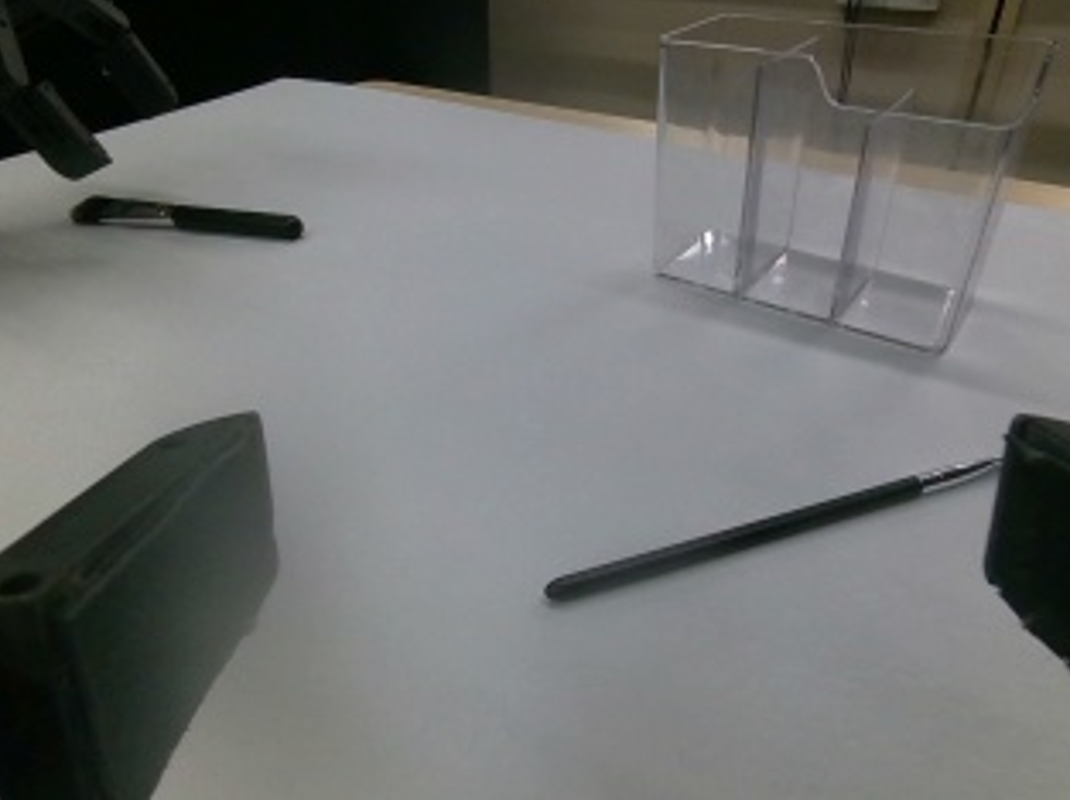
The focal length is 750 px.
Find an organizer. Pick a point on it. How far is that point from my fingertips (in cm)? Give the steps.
Where the fingertips would meet: at (621, 431), depth ≈ 11.2 cm
Organizer: at (842, 128), depth ≈ 25.5 cm
Forward = object depth - fingertip depth = 25.5 - 11.2 = 14.3 cm
Right of the fingertips ≈ 8.7 cm
Down from the fingertips ≈ -9.6 cm
Straight-line distance = sqrt(forward^2 + right^2 + down^2) = sqrt(14.3^2 + 8.7^2 + (-9.6)^2) = 19.3 cm
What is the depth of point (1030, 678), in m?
0.170
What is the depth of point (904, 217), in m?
0.258
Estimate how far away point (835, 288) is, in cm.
28.7
